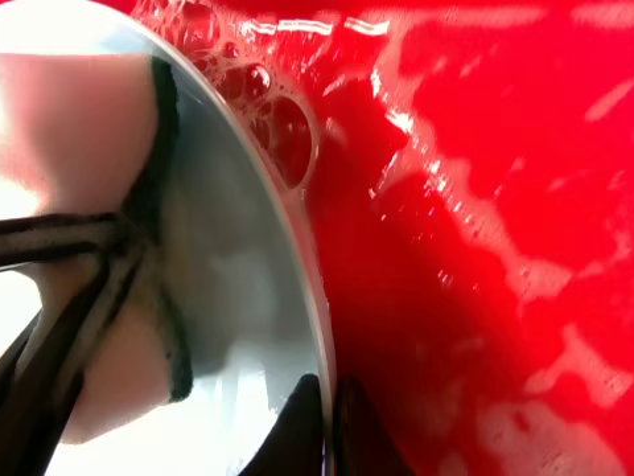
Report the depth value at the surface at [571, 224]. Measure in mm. The depth is 76 millimetres.
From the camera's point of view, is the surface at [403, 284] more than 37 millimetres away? Yes.
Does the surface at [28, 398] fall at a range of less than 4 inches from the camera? Yes.
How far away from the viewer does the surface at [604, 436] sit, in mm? Around 75 millimetres.
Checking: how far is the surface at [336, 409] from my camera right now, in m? Somewhere near 0.084 metres.
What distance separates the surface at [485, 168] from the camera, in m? Somewhere near 0.081 metres.
